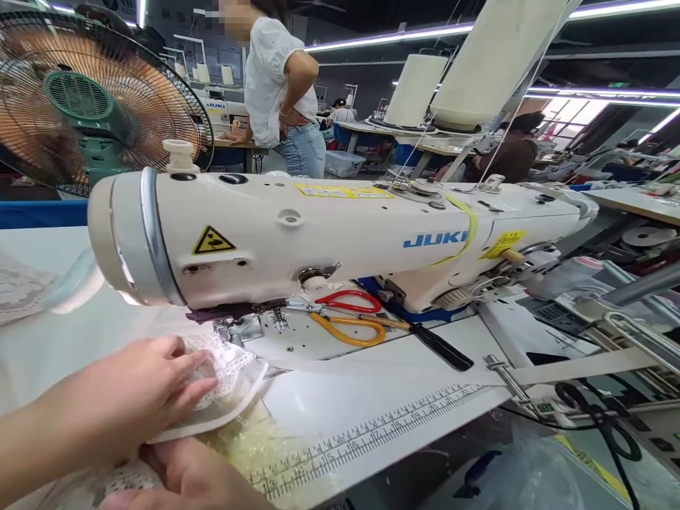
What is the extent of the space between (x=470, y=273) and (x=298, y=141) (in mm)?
1074

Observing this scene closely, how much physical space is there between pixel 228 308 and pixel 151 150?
0.701 metres

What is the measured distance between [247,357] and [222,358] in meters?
0.030

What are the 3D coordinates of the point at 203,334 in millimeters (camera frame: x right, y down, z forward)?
(-164, 127, 266)

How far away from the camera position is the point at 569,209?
0.311m

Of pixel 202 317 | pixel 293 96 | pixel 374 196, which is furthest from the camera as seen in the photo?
pixel 293 96

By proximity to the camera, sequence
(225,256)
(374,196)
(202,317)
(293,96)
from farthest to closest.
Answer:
(293,96)
(374,196)
(202,317)
(225,256)

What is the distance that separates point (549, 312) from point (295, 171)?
1.104m

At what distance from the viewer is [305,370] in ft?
0.880

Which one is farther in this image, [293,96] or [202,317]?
[293,96]

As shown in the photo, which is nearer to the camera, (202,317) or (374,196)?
(202,317)

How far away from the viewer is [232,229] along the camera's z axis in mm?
124

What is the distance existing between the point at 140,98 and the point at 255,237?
0.758 meters

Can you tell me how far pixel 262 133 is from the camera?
1.028m

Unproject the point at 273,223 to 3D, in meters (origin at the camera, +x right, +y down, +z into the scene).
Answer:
(-0.039, -0.024, 0.135)

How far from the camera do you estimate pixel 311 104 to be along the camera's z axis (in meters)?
0.996

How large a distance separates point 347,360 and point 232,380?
0.439 ft

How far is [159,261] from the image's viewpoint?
109 millimetres

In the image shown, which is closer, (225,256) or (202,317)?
(225,256)

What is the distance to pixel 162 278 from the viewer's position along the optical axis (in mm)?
114

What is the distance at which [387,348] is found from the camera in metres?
0.323

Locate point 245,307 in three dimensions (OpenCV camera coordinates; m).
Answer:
(-0.080, 0.059, 0.190)

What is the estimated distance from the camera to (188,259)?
0.373ft
